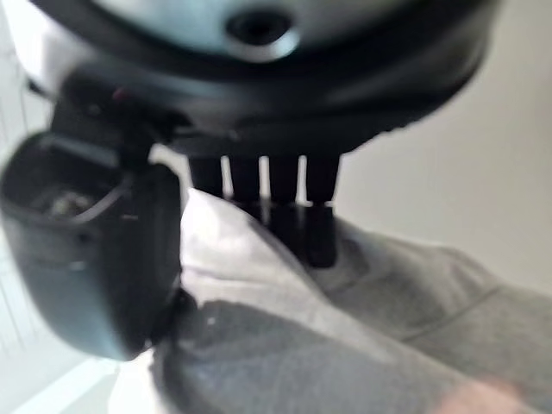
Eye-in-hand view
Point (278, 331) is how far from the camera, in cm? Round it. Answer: About 8 centimeters
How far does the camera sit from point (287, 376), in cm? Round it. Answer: About 8 centimeters
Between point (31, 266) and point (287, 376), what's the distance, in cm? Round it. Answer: About 7 centimeters
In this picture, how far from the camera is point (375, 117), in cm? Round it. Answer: About 6 centimeters
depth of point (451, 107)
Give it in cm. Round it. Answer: About 60 centimeters
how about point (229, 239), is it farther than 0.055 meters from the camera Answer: Yes
